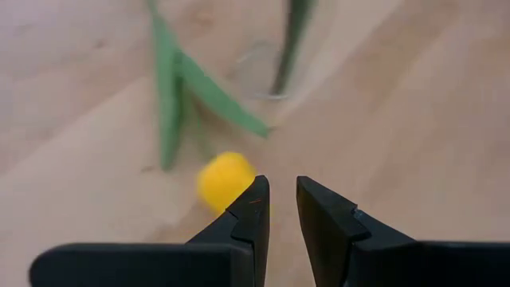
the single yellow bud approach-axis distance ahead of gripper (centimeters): 3
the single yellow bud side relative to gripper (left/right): left
